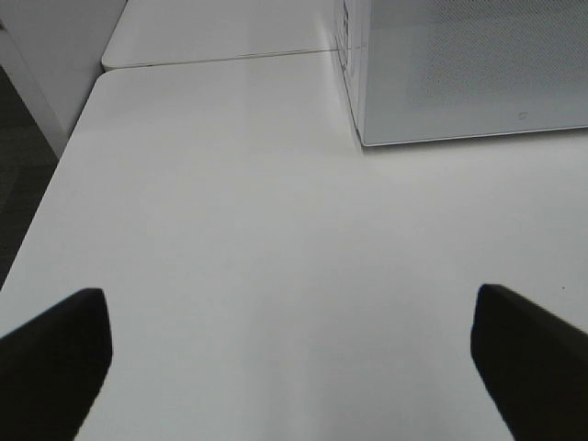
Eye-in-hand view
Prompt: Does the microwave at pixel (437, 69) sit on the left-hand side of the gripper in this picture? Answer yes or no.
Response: no

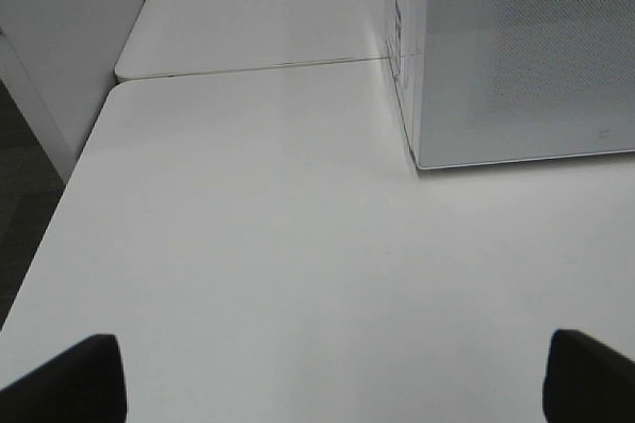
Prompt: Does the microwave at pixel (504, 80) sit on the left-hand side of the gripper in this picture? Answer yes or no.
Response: no

